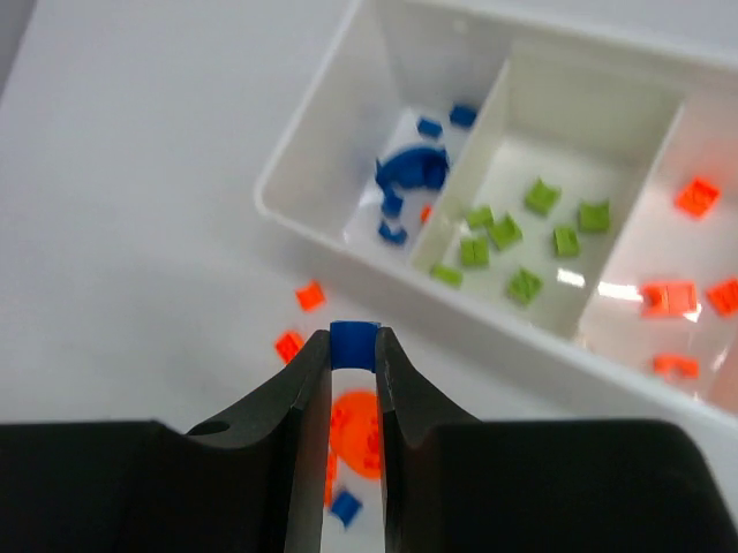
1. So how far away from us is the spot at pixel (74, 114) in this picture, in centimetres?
approximately 44.2 cm
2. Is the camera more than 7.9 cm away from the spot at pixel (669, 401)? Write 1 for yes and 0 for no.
1
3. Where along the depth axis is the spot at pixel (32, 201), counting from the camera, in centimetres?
approximately 43.6 cm
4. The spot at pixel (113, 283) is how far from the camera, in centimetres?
approximately 38.4 cm
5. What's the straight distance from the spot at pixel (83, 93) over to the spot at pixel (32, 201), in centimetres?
approximately 11.6 cm
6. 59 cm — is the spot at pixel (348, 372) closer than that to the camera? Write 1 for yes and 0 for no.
1
